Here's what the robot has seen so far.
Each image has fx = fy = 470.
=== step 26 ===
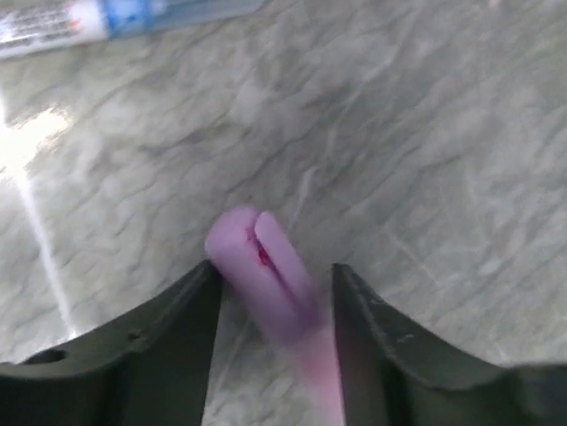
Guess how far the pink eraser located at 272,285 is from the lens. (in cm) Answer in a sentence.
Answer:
The pink eraser located at 272,285 has a depth from the camera of 14.9 cm.
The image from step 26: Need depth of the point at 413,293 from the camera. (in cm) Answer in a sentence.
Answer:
From the look of it, the point at 413,293 is 17.3 cm from the camera.
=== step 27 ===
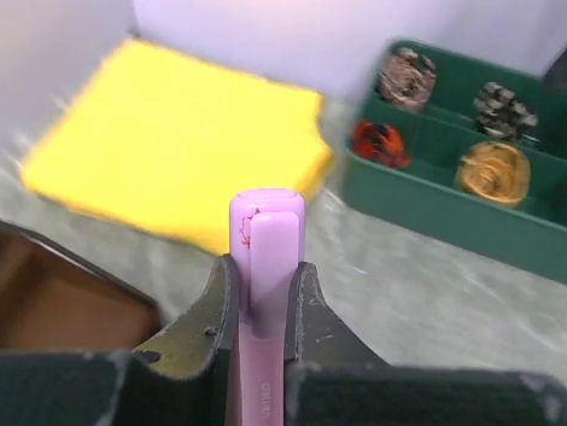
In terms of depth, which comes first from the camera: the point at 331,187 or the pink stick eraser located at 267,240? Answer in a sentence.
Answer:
Between the point at 331,187 and the pink stick eraser located at 267,240, the one more in the foreground is the pink stick eraser located at 267,240.
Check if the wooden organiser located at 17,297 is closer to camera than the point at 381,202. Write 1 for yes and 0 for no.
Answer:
1
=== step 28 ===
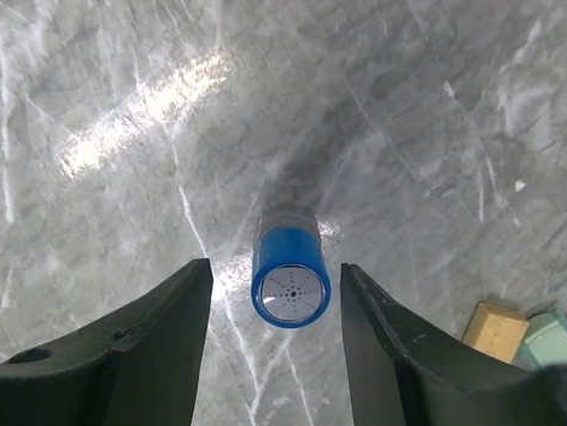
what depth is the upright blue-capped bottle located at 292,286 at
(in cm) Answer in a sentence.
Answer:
From the lens, the upright blue-capped bottle located at 292,286 is about 15.8 cm away.
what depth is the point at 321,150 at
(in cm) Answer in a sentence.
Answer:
The point at 321,150 lies at roughly 20.6 cm from the camera.
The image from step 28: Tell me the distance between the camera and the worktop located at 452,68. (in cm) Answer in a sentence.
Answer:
From the lens, the worktop located at 452,68 is about 19.6 cm away.
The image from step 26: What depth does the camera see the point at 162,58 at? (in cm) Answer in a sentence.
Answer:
Relative to the camera, the point at 162,58 sits at a depth of 13.6 cm.
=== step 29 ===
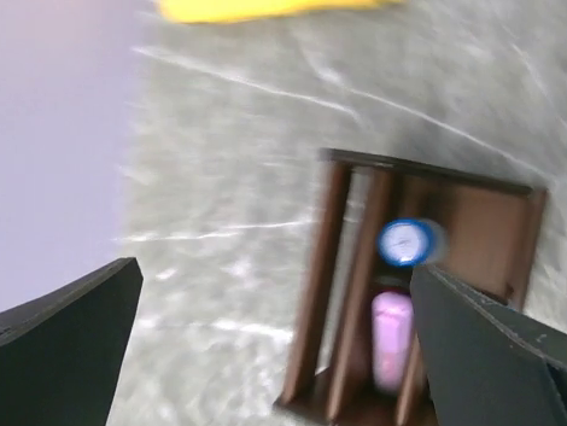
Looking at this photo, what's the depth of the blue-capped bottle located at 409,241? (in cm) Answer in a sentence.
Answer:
The distance between the lens and the blue-capped bottle located at 409,241 is 28.0 cm.
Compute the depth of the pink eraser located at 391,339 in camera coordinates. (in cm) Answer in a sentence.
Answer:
The camera depth at the pink eraser located at 391,339 is 30.8 cm.
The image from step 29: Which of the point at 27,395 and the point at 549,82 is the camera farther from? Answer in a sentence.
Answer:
Ranking the point at 27,395 and the point at 549,82 by depth, the farther comes out as the point at 549,82.
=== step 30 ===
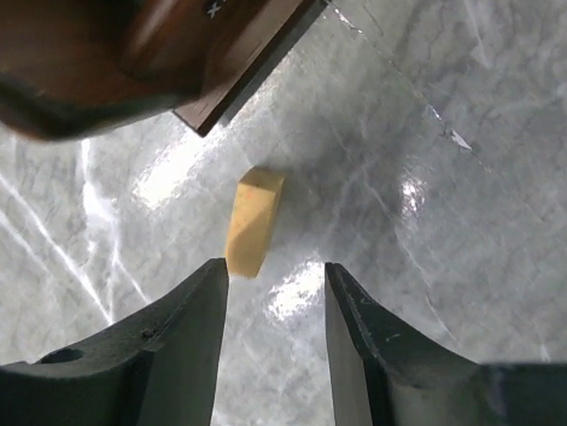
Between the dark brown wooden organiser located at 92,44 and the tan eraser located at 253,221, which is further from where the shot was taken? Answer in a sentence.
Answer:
Comparing how far the tan eraser located at 253,221 and the dark brown wooden organiser located at 92,44 are from the camera, the farther is the tan eraser.
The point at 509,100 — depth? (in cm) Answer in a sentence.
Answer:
From the viewpoint of this photo, the point at 509,100 is 15.1 cm away.
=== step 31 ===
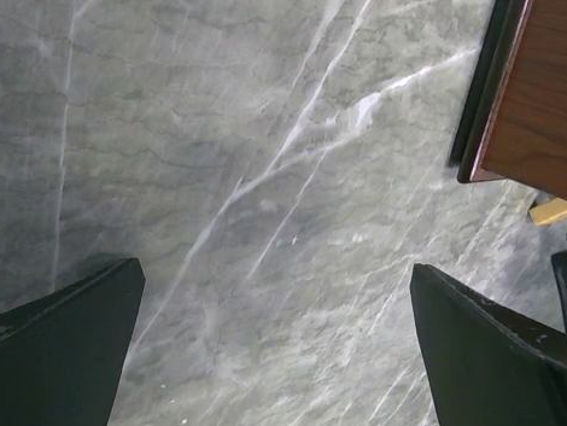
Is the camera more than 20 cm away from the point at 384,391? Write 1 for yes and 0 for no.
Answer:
1
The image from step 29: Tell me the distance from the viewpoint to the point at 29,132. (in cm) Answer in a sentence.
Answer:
The estimated depth of the point at 29,132 from the camera is 49.8 cm.
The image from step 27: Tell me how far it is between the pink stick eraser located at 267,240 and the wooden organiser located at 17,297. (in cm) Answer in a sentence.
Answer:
distance from the pink stick eraser located at 267,240 to the wooden organiser located at 17,297 is roughly 25.4 cm
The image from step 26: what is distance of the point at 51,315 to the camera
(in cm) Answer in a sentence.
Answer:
The z-distance from the camera to the point at 51,315 is 14.6 cm.
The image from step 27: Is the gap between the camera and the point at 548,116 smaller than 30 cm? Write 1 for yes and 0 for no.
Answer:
0
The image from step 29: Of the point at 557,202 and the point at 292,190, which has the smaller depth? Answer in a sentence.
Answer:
For the point at 557,202 versus the point at 292,190, closer to the camera is the point at 557,202.
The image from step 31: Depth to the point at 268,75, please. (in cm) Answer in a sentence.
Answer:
The estimated depth of the point at 268,75 from the camera is 15.6 cm.
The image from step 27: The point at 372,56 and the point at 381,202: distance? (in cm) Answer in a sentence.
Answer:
The distance of the point at 372,56 from the point at 381,202 is about 23.6 cm.
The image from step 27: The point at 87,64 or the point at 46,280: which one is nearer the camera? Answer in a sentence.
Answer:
Between the point at 46,280 and the point at 87,64, the nearer to the camera turns out to be the point at 46,280.
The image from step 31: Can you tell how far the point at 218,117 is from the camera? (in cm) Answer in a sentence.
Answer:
The z-distance from the camera to the point at 218,117 is 15.1 cm.
